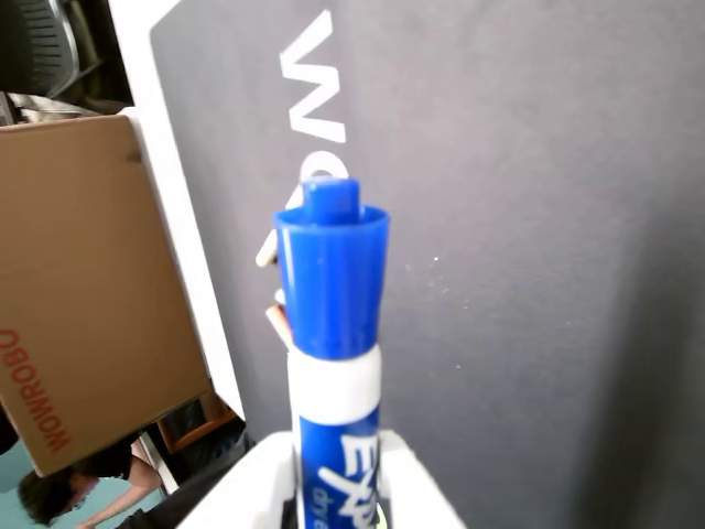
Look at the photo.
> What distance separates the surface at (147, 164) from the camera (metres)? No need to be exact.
It's about 0.46 meters away.
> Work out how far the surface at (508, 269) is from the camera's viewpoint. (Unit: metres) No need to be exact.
Somewhere near 0.13 meters.
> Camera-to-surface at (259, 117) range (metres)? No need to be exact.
Maybe 0.21 meters.
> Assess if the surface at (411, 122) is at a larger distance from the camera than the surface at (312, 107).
no
